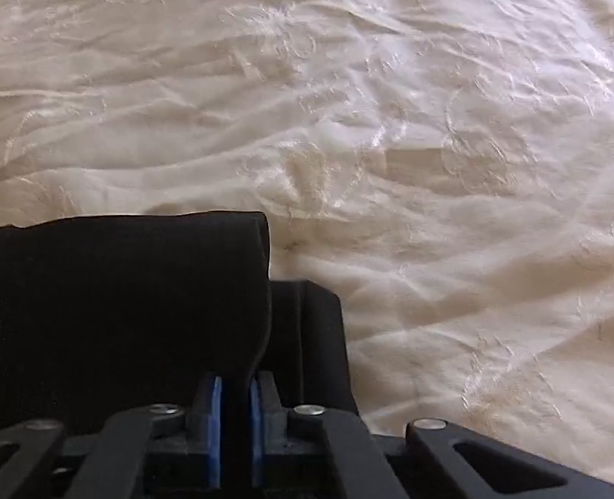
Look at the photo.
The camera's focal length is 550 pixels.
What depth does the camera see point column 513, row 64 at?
approximately 33 cm

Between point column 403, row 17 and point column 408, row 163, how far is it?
approximately 14 cm

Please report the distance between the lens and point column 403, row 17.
approximately 36 cm

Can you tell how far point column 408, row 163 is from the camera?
approximately 28 cm

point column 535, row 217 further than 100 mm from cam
yes

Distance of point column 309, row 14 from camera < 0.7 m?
yes

